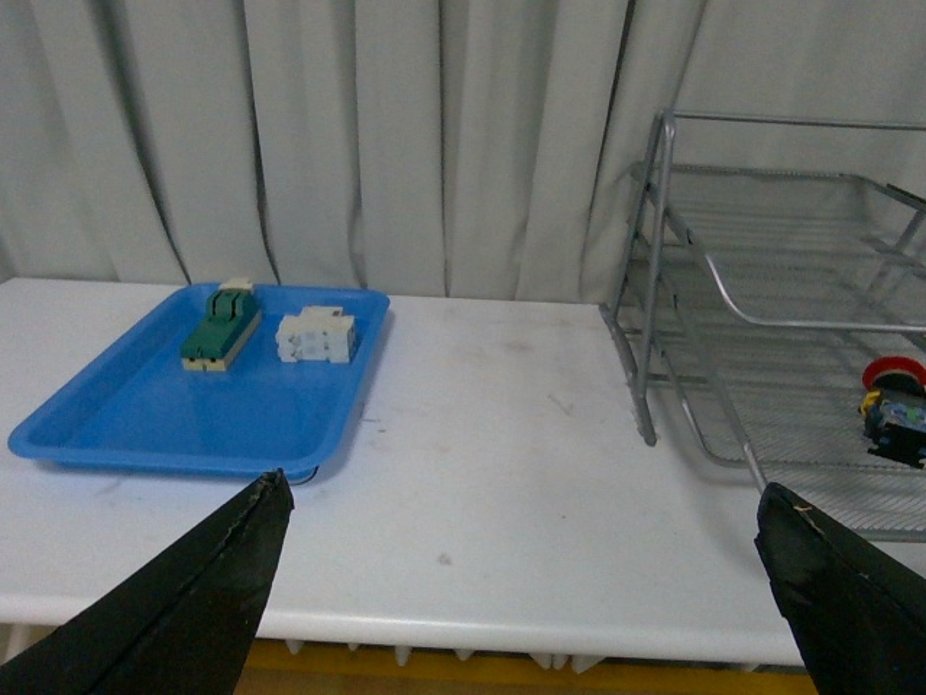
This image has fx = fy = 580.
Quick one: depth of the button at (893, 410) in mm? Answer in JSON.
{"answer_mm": 370}
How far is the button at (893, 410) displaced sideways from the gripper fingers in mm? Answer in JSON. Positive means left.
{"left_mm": -271}
